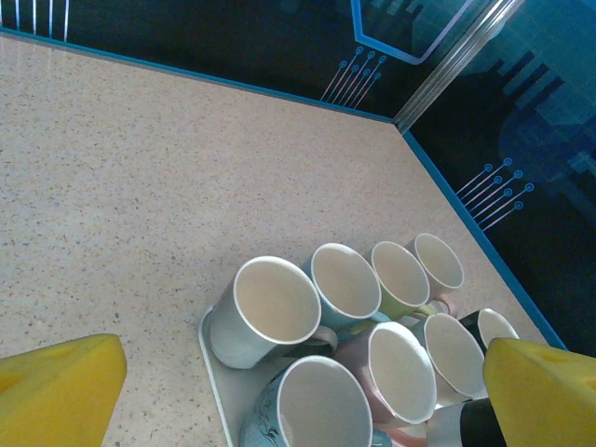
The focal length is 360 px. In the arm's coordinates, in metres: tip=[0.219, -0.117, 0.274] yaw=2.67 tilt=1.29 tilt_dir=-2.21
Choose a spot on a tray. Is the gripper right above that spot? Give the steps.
Tray: pixel (212, 373)
Going straight down, the gripper lands: below the picture
Gap right in the picture ≈ 0.050 m
Gap up in the picture ≈ 0.092 m
Picture right, in the arm's axes = (cos(yaw), sin(yaw)) = (cos(2.67), sin(2.67)) = (-0.891, 0.454)
Picture up, in the arm's axes = (-sin(yaw), cos(yaw)) = (-0.454, -0.891)
Move = gap right × picture right + gap up × picture up = 0.050 × (-0.891, 0.454) + 0.092 × (-0.454, -0.891) = (-0.086, -0.059) m
New position = tip + move = (0.219, -0.117) + (-0.086, -0.059) = (0.133, -0.176) m
Distance to move = √((-0.086)² + (-0.059)²) = 0.104 m
Lined up (within 0.02 m)? 0.104 ≥ 0.02, so no
